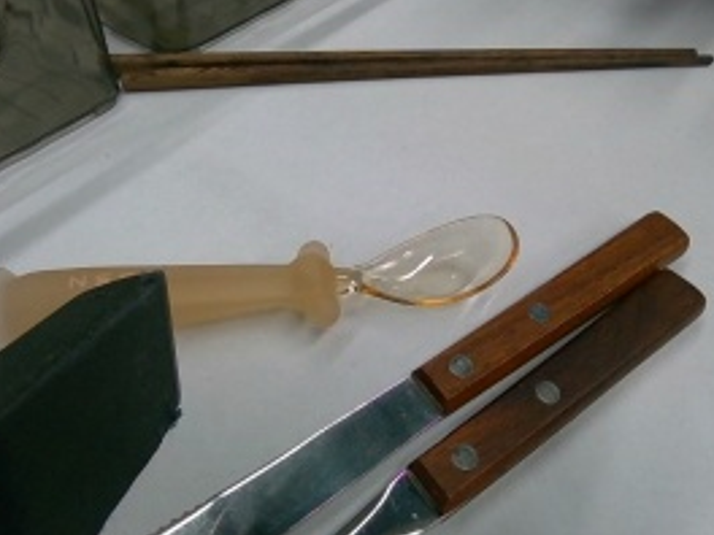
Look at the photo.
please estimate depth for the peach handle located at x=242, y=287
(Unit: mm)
approx. 151 millimetres
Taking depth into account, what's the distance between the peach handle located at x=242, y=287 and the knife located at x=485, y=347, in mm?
approx. 63 millimetres
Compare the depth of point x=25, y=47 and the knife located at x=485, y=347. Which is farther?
point x=25, y=47
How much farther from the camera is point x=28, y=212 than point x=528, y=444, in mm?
approx. 48 millimetres
